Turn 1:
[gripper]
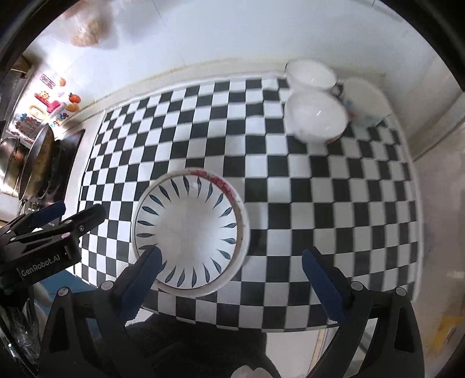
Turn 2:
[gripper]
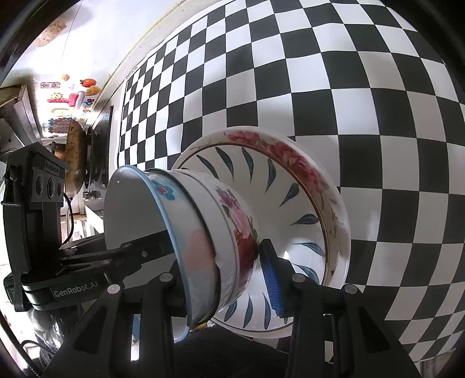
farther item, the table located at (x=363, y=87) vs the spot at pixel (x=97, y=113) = the spot at pixel (x=97, y=113)
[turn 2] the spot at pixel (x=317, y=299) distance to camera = 6.2cm
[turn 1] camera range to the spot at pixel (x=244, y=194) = 29.5cm
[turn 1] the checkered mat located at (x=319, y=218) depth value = 26.4cm
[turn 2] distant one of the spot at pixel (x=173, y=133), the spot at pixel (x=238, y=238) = the spot at pixel (x=173, y=133)
